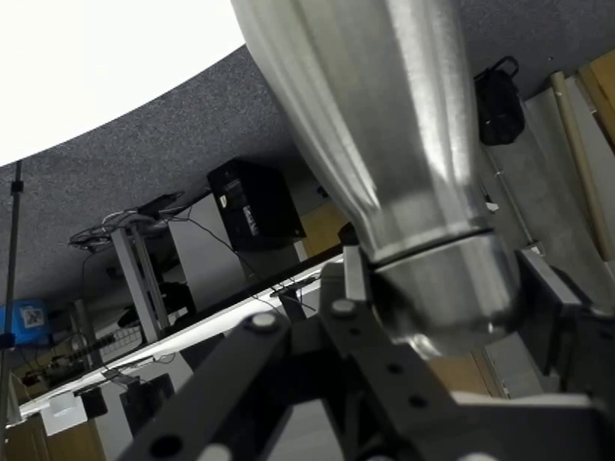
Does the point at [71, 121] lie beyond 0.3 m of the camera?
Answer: yes
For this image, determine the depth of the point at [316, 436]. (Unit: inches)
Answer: The depth is 162.4 in.
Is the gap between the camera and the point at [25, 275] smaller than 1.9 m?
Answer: no
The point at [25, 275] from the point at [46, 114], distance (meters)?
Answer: I'd say 3.098 m.
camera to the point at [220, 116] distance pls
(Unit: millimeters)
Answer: Depth: 2133 mm.
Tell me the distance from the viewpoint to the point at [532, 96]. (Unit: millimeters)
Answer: Its depth is about 3380 mm.
